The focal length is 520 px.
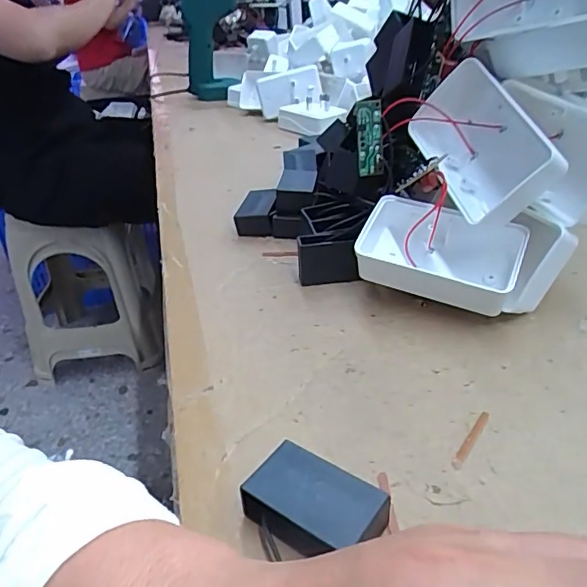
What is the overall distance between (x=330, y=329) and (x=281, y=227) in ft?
0.431

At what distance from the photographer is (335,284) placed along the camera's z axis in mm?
347

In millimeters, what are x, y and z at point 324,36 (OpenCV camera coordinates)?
(46, -386, 787)

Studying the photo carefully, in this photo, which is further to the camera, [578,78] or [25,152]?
[25,152]

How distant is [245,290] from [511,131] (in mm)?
188

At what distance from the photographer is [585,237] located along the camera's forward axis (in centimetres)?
38.9

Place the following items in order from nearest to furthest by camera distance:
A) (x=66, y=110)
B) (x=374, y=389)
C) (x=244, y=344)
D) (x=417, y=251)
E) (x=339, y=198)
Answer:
(x=374, y=389), (x=244, y=344), (x=417, y=251), (x=339, y=198), (x=66, y=110)

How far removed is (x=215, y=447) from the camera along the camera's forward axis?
233 millimetres

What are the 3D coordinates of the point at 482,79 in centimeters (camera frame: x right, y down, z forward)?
(11.2, -12.6, 30.9)

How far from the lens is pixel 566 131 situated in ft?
0.992

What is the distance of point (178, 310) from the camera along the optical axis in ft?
1.090

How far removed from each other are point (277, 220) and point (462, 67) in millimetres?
168

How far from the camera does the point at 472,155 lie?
0.322m

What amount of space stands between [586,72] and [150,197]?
0.988 meters

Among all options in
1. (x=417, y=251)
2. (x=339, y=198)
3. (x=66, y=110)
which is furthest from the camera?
(x=66, y=110)

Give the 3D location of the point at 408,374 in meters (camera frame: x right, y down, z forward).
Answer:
(0.058, 0.041, 0.267)

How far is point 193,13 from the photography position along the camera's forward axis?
833 mm

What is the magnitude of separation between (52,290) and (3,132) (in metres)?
0.700

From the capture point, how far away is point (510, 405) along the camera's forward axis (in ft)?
0.808

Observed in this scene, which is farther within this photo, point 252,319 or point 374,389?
point 252,319

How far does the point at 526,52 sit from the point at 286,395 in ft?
0.801

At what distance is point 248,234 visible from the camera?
1.378 feet

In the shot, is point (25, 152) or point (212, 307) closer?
point (212, 307)
